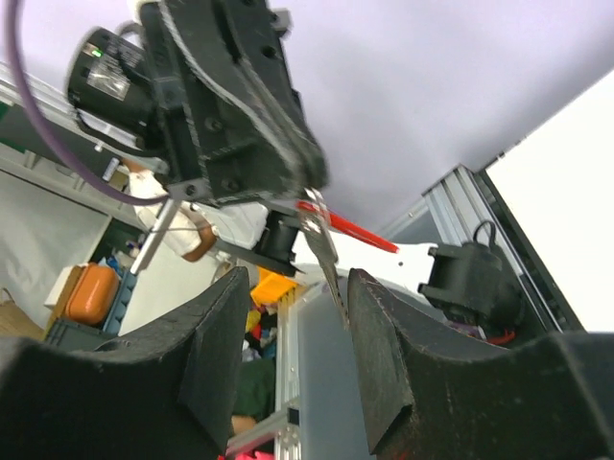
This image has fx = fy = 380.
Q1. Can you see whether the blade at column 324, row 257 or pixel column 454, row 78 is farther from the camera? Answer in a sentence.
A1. It's pixel column 454, row 78.

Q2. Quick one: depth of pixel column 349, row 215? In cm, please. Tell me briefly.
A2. Maybe 75.6 centimetres.

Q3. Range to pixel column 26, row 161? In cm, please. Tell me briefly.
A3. Maybe 256.9 centimetres.

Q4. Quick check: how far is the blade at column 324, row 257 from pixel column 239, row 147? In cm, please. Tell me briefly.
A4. Around 7.1 centimetres, point to point.

